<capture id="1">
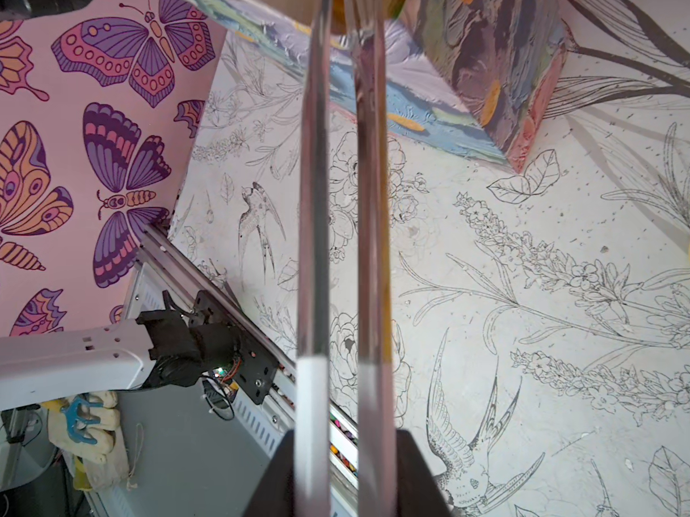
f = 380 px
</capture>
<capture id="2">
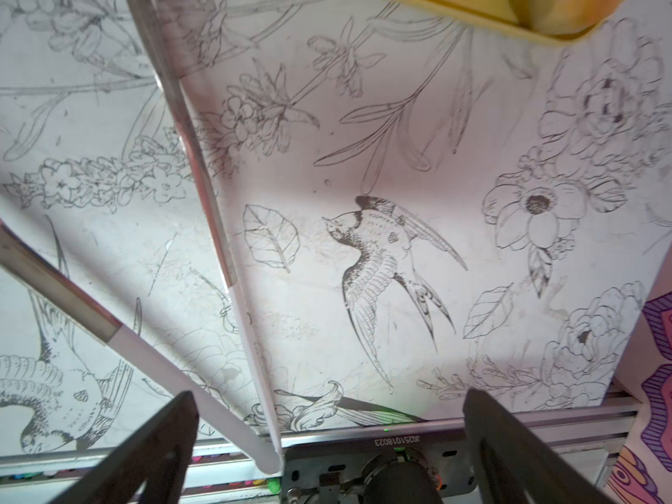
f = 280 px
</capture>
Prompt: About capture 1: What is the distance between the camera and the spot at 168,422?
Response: 70.4 cm

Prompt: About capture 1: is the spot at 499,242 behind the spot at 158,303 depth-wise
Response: nope

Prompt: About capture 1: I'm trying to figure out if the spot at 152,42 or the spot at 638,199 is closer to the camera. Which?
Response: the spot at 638,199

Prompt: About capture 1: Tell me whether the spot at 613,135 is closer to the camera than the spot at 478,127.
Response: nope

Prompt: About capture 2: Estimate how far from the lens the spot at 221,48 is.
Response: 15.2 cm

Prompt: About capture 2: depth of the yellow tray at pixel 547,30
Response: 16.6 cm

